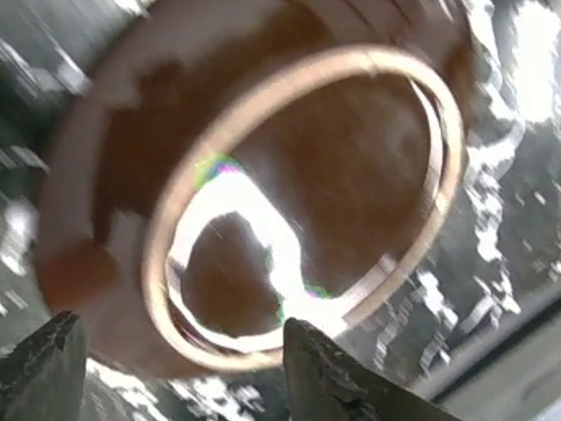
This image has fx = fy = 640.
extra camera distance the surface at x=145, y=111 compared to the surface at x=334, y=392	6 centimetres
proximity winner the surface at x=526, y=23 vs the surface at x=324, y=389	the surface at x=324, y=389
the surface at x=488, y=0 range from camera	21 centimetres
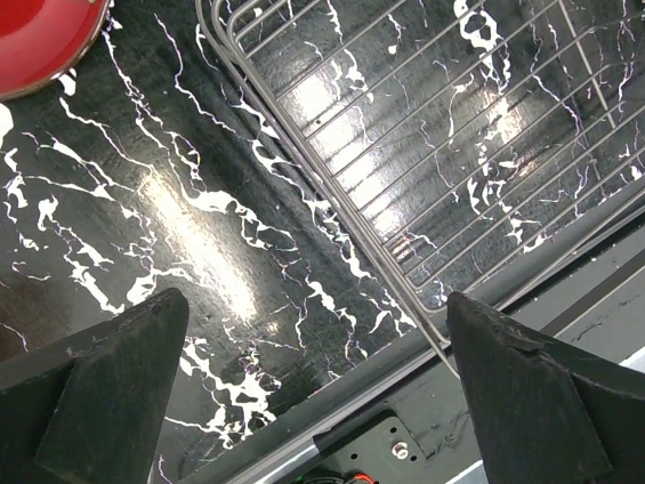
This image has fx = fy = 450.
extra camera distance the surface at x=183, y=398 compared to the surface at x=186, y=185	4 centimetres
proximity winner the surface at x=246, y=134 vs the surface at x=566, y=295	the surface at x=246, y=134
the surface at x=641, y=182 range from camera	37 centimetres
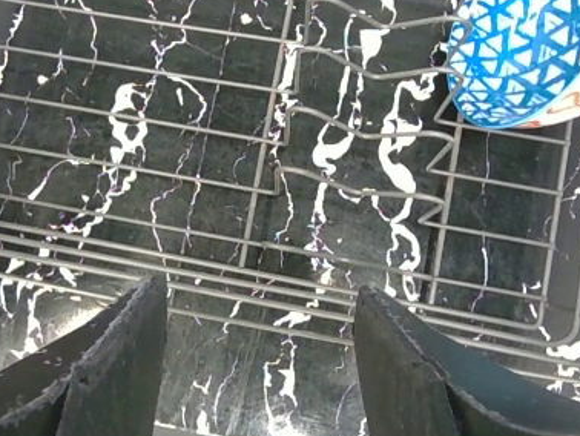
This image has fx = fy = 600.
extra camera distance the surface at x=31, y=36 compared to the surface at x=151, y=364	25 centimetres
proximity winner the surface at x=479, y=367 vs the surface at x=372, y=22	the surface at x=479, y=367
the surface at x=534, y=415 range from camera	7 centimetres
